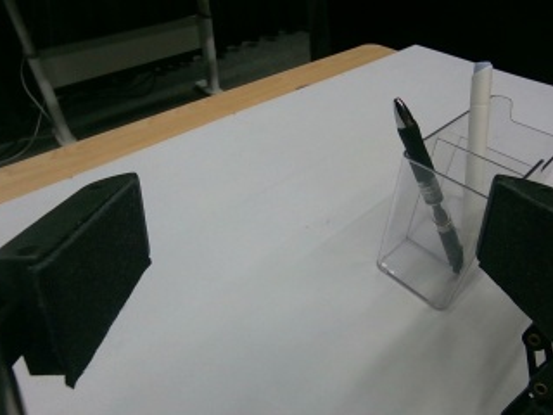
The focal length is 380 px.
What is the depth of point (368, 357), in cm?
23.9
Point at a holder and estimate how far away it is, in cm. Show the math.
Position in the image: (522, 149)
Edge pixels: (394, 280), (510, 118)
Span in the image = √((510 − 394)² + (280 − 118)²) = 199 px
Real span ≈ 15.5 cm
Depth = focal length × real span / span in the image = 380 × 15.5 / 199 = 29.6 cm
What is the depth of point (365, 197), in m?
0.356
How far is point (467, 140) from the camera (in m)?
0.270
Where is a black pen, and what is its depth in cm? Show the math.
Position in the image: (415, 151)
Edge pixels: (395, 98), (459, 268)
Span in the image = √((459 − 395)² + (268 − 98)²) = 182 px
Real span ≈ 11.2 cm
Depth = focal length × real span / span in the image = 380 × 11.2 / 182 = 23.4 cm
